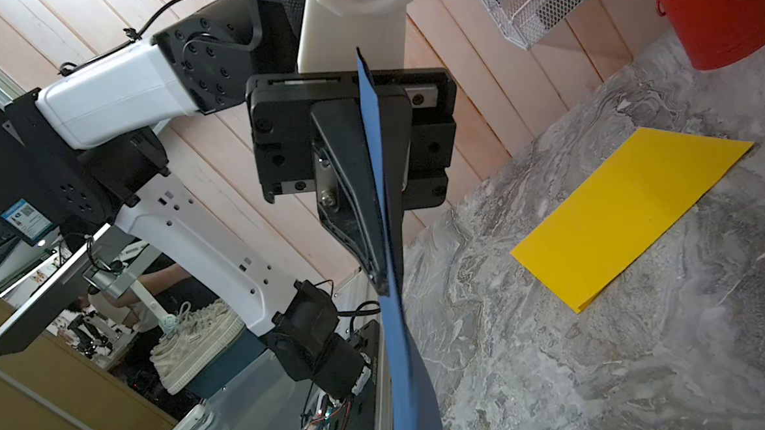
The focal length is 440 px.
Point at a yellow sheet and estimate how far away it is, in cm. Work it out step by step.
Location: (654, 178)
Opposite edges: (544, 284), (697, 136)
Span in the image = √((697 − 544)² + (284 − 136)²) = 213 px
True span ≈ 20.8 cm
Depth = focal length × true span ÷ span in the image = 440 × 20.8 ÷ 213 = 43.0 cm
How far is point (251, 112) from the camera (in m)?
0.19
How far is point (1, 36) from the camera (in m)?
0.71
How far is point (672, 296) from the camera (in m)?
0.34
